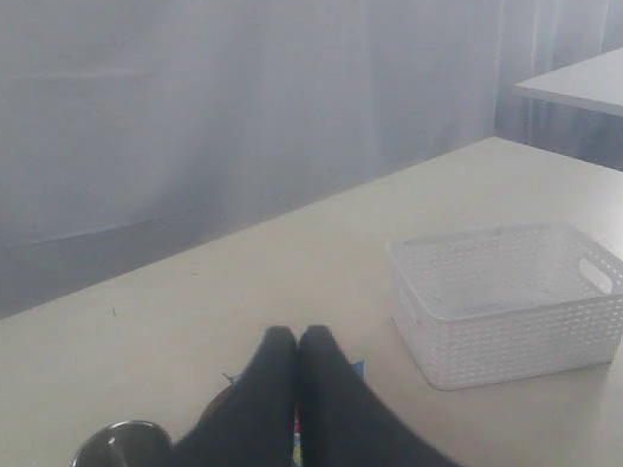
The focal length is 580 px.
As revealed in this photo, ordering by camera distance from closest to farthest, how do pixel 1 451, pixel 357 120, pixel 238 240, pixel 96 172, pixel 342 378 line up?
pixel 342 378
pixel 1 451
pixel 238 240
pixel 96 172
pixel 357 120

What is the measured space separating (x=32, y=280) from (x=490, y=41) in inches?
43.12

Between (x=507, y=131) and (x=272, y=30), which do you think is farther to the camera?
(x=507, y=131)

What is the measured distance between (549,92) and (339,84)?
0.571 meters

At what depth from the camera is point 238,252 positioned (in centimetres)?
75.8

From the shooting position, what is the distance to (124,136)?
96.3 cm

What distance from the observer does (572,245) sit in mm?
597

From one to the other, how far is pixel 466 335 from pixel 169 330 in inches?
12.31

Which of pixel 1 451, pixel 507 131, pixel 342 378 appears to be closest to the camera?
pixel 342 378

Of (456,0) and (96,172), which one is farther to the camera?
(456,0)

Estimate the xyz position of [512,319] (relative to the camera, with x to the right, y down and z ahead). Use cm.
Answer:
(16.4, 7.0, 48.1)

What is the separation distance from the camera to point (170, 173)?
3.411ft

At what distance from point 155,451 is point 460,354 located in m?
0.256

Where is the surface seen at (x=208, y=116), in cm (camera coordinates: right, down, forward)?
(-18.3, -20.8, 102.8)

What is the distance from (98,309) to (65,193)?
0.364 metres

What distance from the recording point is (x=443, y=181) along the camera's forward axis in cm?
93.1

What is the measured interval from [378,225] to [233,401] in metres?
0.731

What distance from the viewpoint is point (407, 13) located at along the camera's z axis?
3.852ft

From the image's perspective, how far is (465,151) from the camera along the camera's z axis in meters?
1.034

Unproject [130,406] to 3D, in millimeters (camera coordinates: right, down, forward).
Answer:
(-165, 157, 532)

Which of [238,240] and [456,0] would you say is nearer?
[238,240]

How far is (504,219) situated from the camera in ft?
2.650

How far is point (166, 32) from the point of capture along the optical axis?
92.5 centimetres
